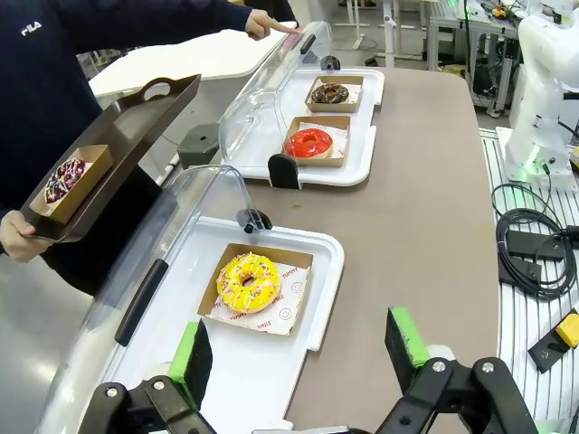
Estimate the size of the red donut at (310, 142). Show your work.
Physical size ≈ 8.9 cm
Edge pixels: (288, 143), (332, 143)
Size in pixels = 332 − 288 = 44 px
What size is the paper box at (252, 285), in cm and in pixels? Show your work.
Physical size ≈ 14.4 cm
Edge pixels: (211, 277), (304, 297)
Size in pixels = √((304 − 211)² + (297 − 277)²) = 95 px
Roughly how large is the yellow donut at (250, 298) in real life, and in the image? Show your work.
Physical size ≈ 8.9 cm
Edge pixels: (224, 301), (274, 264)
Size in pixels = √((274 − 224)² + (301 − 264)²) = 62 px
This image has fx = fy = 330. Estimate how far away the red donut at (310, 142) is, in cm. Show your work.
Depth = focal length × physical size / size in pixels = 330 × 8.9 / 44 = 66.8 cm
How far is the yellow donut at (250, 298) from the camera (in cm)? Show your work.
Depth = focal length × physical size / size in pixels = 330 × 8.9 / 62 = 47.4 cm
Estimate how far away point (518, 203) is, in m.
0.67
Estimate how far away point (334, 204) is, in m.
0.58
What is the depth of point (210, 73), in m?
1.09
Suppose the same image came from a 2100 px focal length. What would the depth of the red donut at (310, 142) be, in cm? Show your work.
Depth = focal length × physical size / size in pixels = 2100 × 8.9 / 44 = 424.8 cm
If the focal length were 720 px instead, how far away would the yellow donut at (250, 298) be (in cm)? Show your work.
Depth = focal length × physical size / size in pixels = 720 × 8.9 / 62 = 103.4 cm
